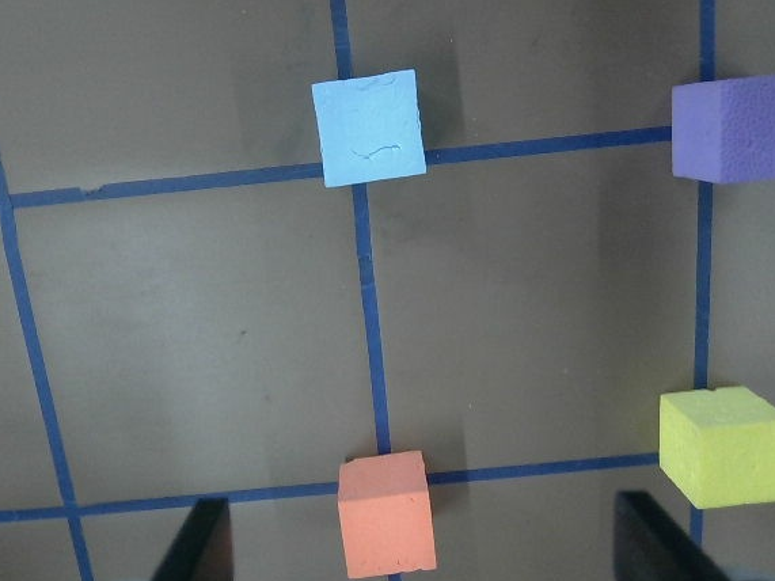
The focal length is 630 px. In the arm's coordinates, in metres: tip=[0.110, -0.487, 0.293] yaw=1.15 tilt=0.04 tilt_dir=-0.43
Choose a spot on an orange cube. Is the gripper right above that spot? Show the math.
Orange cube: at (386, 517)
Where the gripper would land: (389, 298)
Offset right in the image ≈ -0.006 m
Offset up in the image ≈ -0.139 m
Image right, in the arm's axes = (cos(yaw), sin(yaw)) = (cos(1.15), sin(1.15)) = (0.408, 0.913)
Image up, in the arm's axes = (-sin(yaw), cos(yaw)) = (-0.913, 0.408)
Move = offset right × image right + offset up × image up = -0.006 × (0.408, 0.913) + (-0.139) × (-0.913, 0.408) = (0.124, -0.062) m
Target = tip + move = (0.110, -0.487) + (0.124, -0.062) = (0.234, -0.549) m
Distance to move = √(0.124² + (-0.062)²) = 0.139 m
Lined up (within 0.02 m)? 0.139 ≥ 0.02, so no
